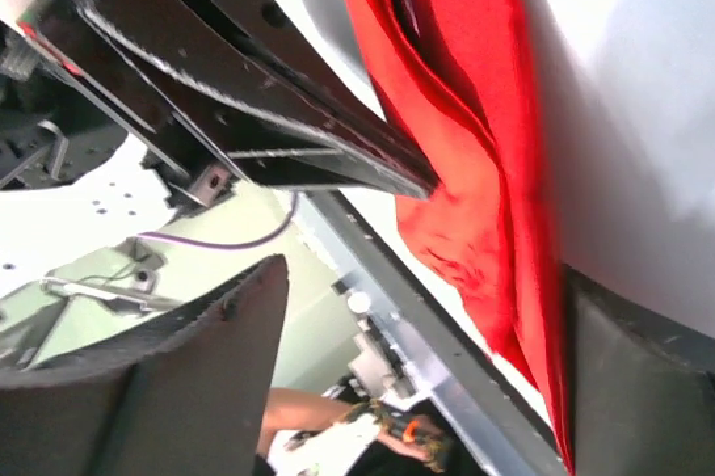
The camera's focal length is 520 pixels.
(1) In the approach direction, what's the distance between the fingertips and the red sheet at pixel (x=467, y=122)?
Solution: About 2.6 centimeters.
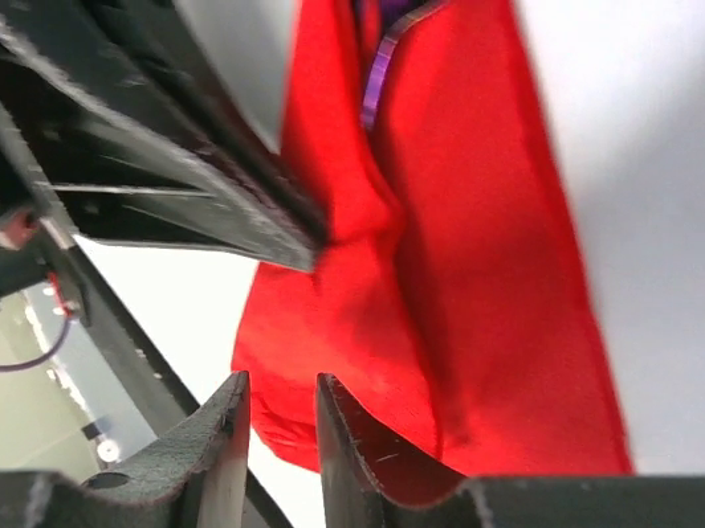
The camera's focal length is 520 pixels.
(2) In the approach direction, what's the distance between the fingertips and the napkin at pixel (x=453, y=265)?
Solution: About 1.5 centimeters.
